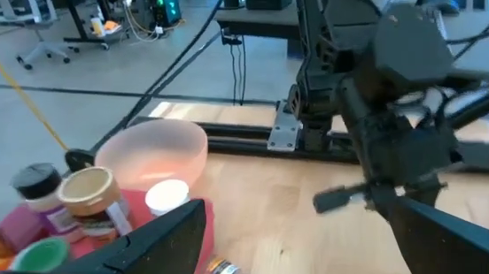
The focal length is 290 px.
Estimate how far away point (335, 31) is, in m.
0.30
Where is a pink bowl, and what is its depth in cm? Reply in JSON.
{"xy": [155, 152], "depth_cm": 51.5}
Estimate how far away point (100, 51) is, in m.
3.53
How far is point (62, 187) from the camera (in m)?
0.32
